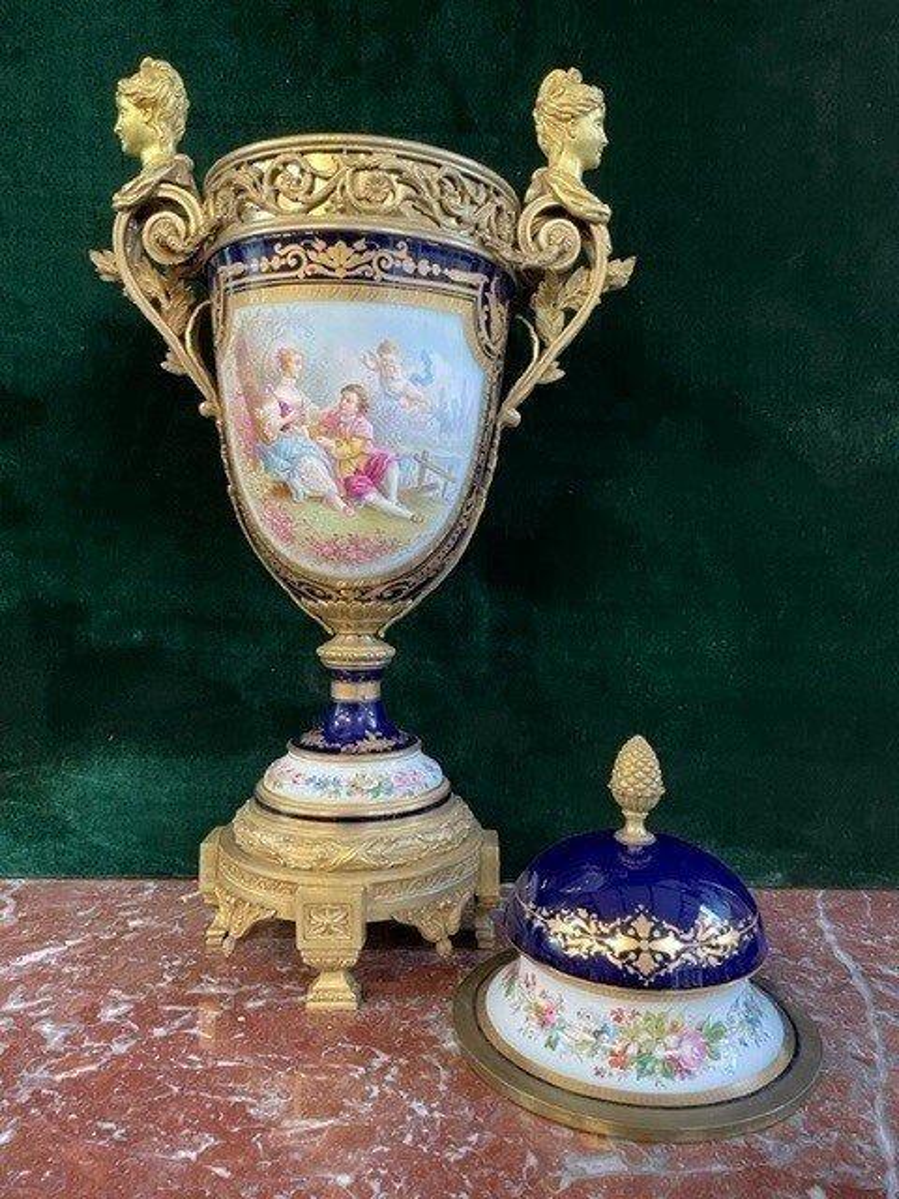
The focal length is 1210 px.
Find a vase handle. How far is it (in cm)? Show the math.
Position in the image: (562, 233)
Opposite edges: (514, 424), (577, 72)
Apparent span = sqrt((577 - 514)**2 + (424 - 72)**2) = 358 px
True span ~ 24.4 cm
Depth = focal length * true span / apparent span = 1210 * 24.4 / 358 = 82.5 cm
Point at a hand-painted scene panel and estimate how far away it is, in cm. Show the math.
Position in the image: (351, 429)
Opposite edges: (332, 302), (377, 576)
Apparent span = sqrt((377 - 332)**2 + (576 - 302)**2) = 278 px
True span ~ 18.4 cm
Depth = focal length * true span / apparent span = 1210 * 18.4 / 278 = 80.1 cm
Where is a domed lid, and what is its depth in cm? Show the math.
Position in the image: (635, 900)
Opposite edges: (530, 864), (765, 947)
Apparent span = sqrt((765 - 530)**2 + (947 - 864)**2) = 249 px
True span ~ 14.5 cm
Depth = focal length * true span / apparent span = 1210 * 14.5 / 249 = 70.5 cm
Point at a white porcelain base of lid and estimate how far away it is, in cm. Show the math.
Position in the image: (637, 1036)
Opposite edges: (480, 1018), (791, 1055)
Apparent span = sqrt((791 - 480)**2 + (1055 - 1018)**2) = 313 px
True span ~ 18.1 cm
Depth = focal length * true span / apparent span = 1210 * 18.1 / 313 = 70.0 cm
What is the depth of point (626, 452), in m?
1.001
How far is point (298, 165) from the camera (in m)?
0.785
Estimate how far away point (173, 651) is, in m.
1.017
